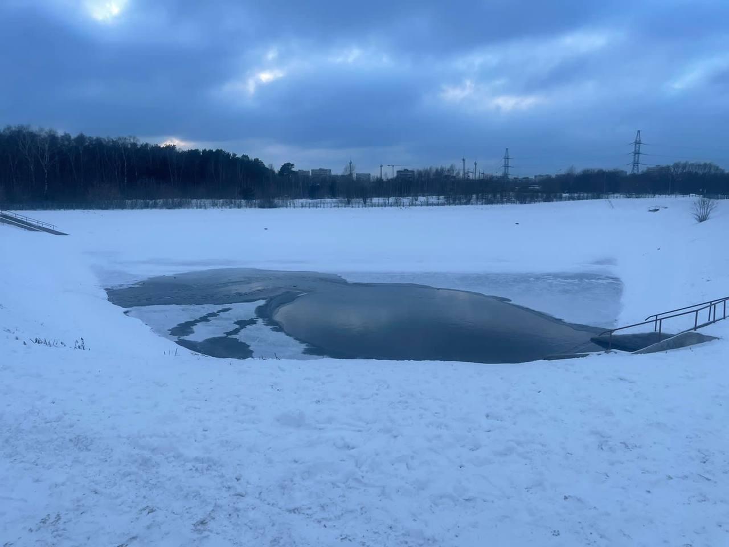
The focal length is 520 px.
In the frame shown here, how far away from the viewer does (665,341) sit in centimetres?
1030

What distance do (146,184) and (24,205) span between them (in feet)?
70.6

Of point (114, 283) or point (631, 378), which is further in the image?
point (114, 283)

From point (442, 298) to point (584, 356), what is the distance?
8.06 m

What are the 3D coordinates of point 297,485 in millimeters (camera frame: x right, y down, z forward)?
(-605, 1898, 4656)

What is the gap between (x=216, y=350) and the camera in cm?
1144

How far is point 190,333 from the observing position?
42.4 ft

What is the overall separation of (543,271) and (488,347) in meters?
14.1

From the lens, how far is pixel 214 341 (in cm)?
1220

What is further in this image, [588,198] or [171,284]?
[588,198]

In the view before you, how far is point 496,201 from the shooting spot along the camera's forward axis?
70.1 metres

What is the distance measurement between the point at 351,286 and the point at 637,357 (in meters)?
12.9

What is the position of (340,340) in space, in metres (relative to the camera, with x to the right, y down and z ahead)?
(-0.57, 1.62, 12.55)

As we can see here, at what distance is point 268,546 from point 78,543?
54.7 inches

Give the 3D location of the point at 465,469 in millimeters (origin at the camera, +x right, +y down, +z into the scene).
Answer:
(963, 1863, 4941)

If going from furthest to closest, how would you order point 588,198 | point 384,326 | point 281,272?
point 588,198
point 281,272
point 384,326

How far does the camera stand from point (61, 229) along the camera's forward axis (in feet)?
129

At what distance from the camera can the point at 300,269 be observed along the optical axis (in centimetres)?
2552

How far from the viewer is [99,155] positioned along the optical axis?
261 feet

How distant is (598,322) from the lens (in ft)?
48.9

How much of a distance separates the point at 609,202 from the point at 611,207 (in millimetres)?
3048

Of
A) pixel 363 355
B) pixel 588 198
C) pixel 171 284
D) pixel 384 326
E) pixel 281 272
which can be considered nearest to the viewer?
pixel 363 355

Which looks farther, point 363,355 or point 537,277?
point 537,277
